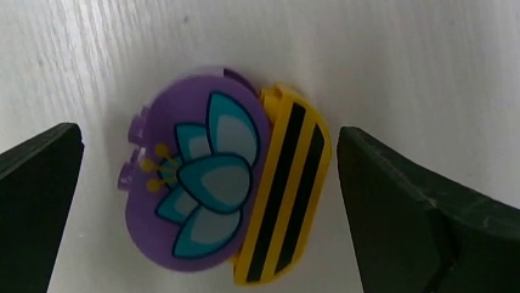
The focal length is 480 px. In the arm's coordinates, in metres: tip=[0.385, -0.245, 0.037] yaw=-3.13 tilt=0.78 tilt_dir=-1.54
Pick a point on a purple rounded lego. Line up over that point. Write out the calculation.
Purple rounded lego: at (191, 187)
Going straight down, the gripper lands at: (206, 137)
Offset right in the image ≈ -0.005 m
Offset up in the image ≈ -0.015 m
Image right, in the arm's axes = (cos(yaw), sin(yaw)) = (cos(-3.13), sin(-3.13)) = (-1.000, -0.012)
Image up, in the arm's axes = (-sin(yaw), cos(yaw)) = (0.012, -1.000)
Move = offset right · image right + offset up · image up = -0.005 · (-1.000, -0.012) + (-0.015) · (0.012, -1.000) = (0.005, 0.015) m
New position = tip + move = (0.385, -0.245) + (0.005, 0.015) = (0.390, -0.230) m
Length of the move = √(0.005² + 0.015²) = 0.016 m
Lined up to begin with (within 0.02 m)? 0.016 < 0.02, so yes
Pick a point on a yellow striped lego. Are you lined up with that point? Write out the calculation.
Yellow striped lego: at (283, 186)
Going straight down, the gripper lands at: (206, 137)
Offset right in the image ≈ 0.024 m
Offset up in the image ≈ -0.015 m
Image right, in the arm's axes = (cos(yaw), sin(yaw)) = (cos(-3.13), sin(-3.13)) = (-1.000, -0.012)
Image up, in the arm's axes = (-sin(yaw), cos(yaw)) = (0.012, -1.000)
Move = offset right · image right + offset up · image up = 0.024 · (-1.000, -0.012) + (-0.015) · (0.012, -1.000) = (-0.024, 0.015) m
New position = tip + move = (0.385, -0.245) + (-0.024, 0.015) = (0.361, -0.230) m
Length of the move = √((-0.024)² + 0.015²) = 0.028 m
Lined up (within 0.02 m)? 0.028 ≥ 0.02, so no
